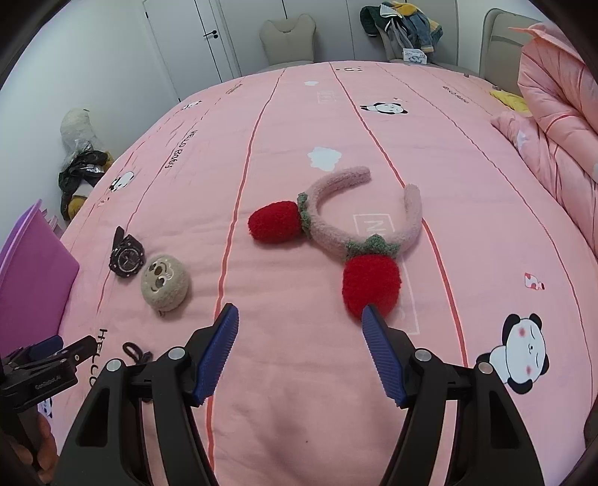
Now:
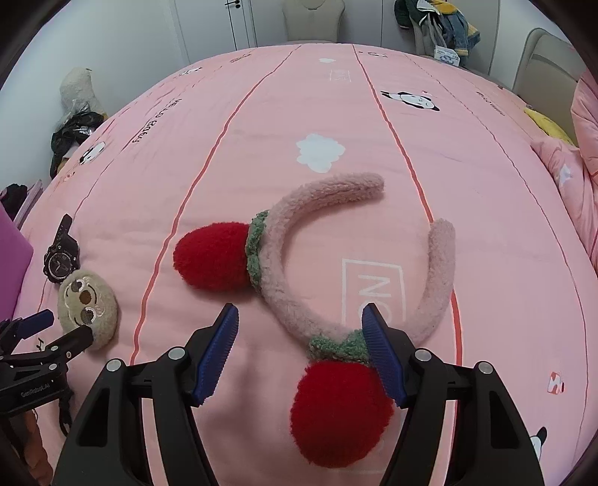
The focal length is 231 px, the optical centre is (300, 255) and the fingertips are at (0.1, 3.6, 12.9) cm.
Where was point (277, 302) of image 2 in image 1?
[323, 230]
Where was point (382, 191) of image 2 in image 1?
[369, 176]
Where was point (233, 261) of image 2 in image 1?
[291, 217]
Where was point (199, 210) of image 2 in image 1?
[251, 203]
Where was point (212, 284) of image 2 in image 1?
[279, 233]
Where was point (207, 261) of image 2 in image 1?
[275, 220]
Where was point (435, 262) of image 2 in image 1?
[408, 205]
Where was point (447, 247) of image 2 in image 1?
[414, 196]
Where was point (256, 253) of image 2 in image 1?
[305, 210]
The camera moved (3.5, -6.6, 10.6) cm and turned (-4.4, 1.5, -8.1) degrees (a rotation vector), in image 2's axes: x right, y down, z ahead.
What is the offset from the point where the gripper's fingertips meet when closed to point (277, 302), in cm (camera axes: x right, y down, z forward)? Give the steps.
Match in image 1: (323, 230)
Lens distortion: small
Without the rotation = (323, 230) rotated by (4.4, -1.5, 8.1) degrees = (322, 215)
Shift in y = 215 - 302 = -87 px
Pixels from centre = 215 - 255 = -40 px
Depth = (focal length × move down - pixels from centre × move ahead) / shift = (231 × (-6.6) - (-40) × 10.6) / (-87) = (-1524.6 - (-424)) / (-87) = -1100.6 / (-87) = 12.7 cm
Right of the camera = (x - centre x) × depth / focal length = (277 - 300) × 12.7 / 231 = -1.3 cm
Down from the camera = (y - centre y) × depth / focal length = (302 - 255) × 12.7 / 231 = 2.6 cm
Offset = (right, down, depth) - fingertips = (-1.3, 2.6, 12.7) - (0.1, 3.6, 12.9) = (-1.4, -1.0, -0.2) cm
Would the fingertips close on that exact spot? maybe
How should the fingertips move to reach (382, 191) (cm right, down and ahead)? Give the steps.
Match in image 1: (369, 176)
Lens distortion: too large to triangulate
Estimated depth ≈ 20.3 cm
Right of the camera ≈ 7.7 cm
Down from the camera ≈ -6.1 cm
Offset = (right, down, depth) - fingertips = (7.7, -6.1, 20.3) - (0.1, 3.6, 12.9) = (7.6, -9.7, 7.4) cm
Would the fingertips close on that exact spot? no
